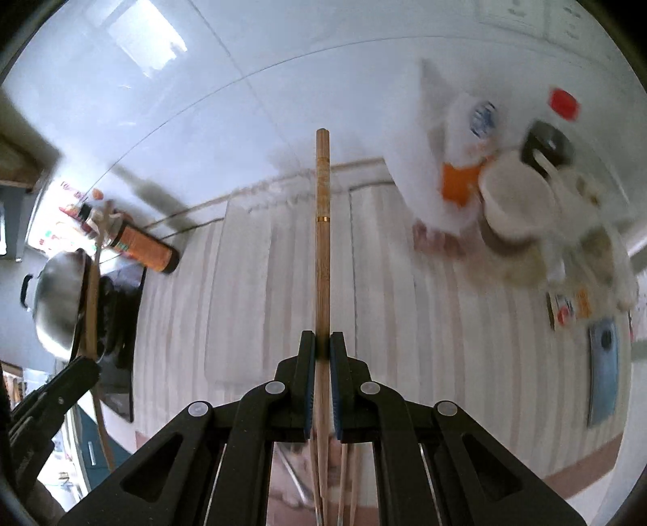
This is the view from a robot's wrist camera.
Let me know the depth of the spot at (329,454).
approximately 267 millimetres
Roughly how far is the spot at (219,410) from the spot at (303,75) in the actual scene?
approximately 298 millimetres
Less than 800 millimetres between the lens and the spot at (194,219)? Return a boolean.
true
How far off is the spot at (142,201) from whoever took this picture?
approximately 403 millimetres
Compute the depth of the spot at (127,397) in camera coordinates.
approximately 405 millimetres
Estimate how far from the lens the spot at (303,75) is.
approximately 208 millimetres
